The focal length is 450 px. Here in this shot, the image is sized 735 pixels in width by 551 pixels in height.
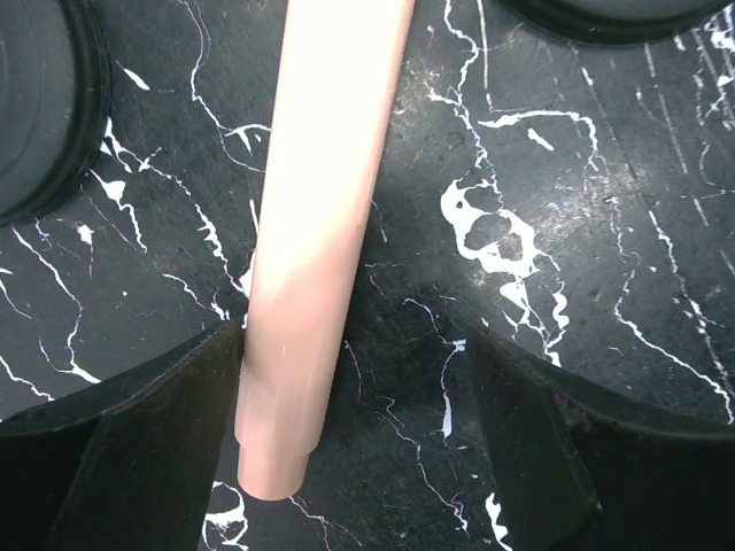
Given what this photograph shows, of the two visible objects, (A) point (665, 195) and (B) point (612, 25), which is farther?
(A) point (665, 195)

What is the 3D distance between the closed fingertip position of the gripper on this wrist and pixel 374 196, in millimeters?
49

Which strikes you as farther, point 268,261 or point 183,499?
point 268,261

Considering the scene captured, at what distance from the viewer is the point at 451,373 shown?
0.173 meters

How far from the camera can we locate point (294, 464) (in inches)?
6.15

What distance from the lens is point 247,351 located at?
14.7cm

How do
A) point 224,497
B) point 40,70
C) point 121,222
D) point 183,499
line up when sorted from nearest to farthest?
point 183,499, point 40,70, point 121,222, point 224,497

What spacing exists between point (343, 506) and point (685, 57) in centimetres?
20.7

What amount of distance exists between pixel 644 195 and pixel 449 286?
0.244ft

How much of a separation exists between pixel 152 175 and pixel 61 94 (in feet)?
0.117

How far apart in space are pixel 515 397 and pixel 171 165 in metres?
0.136

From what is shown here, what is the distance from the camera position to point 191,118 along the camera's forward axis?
15.7cm

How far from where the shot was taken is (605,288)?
0.535 ft

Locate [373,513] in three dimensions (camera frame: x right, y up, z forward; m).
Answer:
(0.006, -0.099, 0.188)

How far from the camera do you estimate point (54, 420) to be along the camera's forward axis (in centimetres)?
6.7

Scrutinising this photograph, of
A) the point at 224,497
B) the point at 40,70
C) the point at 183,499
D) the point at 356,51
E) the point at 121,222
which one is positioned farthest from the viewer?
the point at 224,497

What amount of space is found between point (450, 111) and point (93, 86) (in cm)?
12.0

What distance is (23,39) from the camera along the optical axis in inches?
5.54

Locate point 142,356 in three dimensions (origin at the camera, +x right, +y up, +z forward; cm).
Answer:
(-8.6, -3.1, 17.7)

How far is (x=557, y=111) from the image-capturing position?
151 mm

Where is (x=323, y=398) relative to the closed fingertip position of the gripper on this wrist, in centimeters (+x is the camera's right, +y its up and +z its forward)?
(-1.0, -2.3, 0.6)

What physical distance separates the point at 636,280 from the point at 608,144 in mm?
50

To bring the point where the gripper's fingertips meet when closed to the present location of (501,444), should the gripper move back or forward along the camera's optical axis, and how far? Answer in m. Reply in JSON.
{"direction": "back", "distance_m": 0.038}

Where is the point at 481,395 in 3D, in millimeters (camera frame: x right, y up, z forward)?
(35, -33, 129)

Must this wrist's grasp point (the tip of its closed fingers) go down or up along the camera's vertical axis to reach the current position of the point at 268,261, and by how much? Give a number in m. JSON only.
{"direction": "up", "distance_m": 0.024}

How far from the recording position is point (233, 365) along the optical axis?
137 mm

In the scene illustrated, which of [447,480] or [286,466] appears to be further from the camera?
[447,480]
